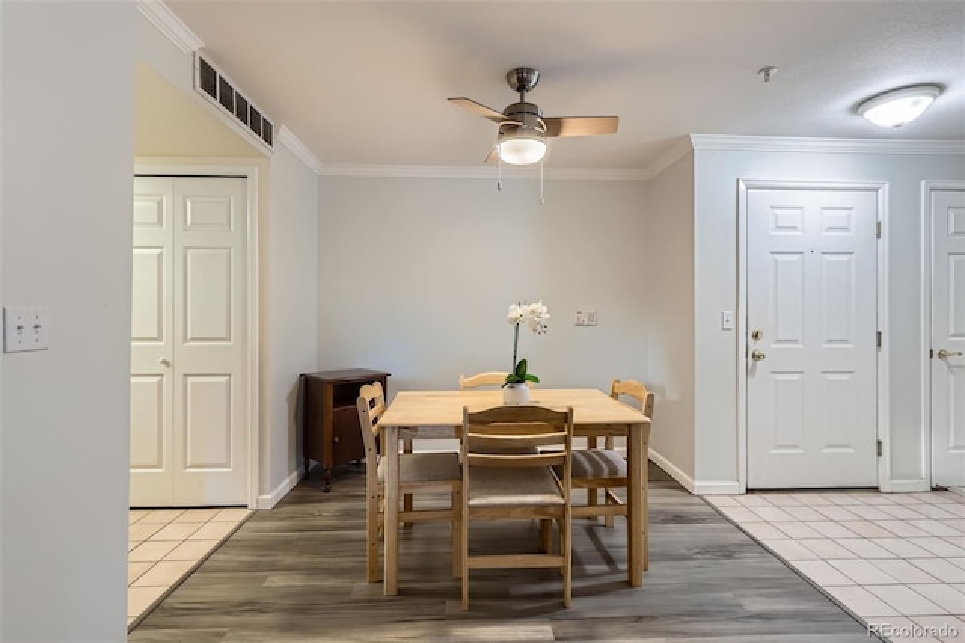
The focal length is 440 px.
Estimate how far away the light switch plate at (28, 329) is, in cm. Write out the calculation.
Opposite edges: (25, 306), (25, 352)
Actual span: about 11.3 cm
Span in pixels = 352 - 306 = 46 px
Depth = focal length * actual span / span in pixels = 440 * 11.3 / 46 = 108.1 cm
